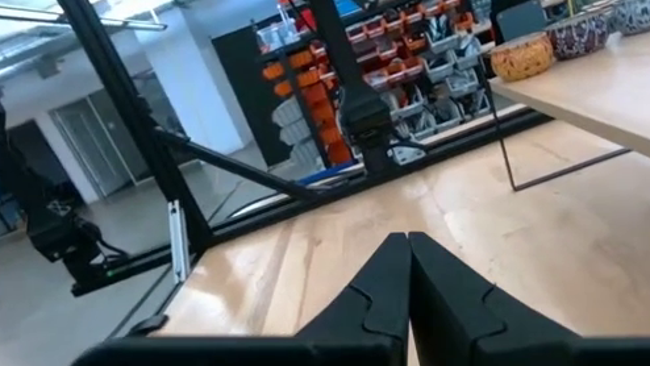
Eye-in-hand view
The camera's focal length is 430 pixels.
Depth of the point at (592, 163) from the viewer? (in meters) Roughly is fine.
0.51 meters.
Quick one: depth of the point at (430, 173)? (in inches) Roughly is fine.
28 inches.
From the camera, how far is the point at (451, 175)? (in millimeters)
666 millimeters.
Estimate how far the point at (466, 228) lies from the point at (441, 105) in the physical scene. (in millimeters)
1987 millimeters.
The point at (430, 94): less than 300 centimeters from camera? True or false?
True.
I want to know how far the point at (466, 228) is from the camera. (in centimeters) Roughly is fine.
49 centimeters.
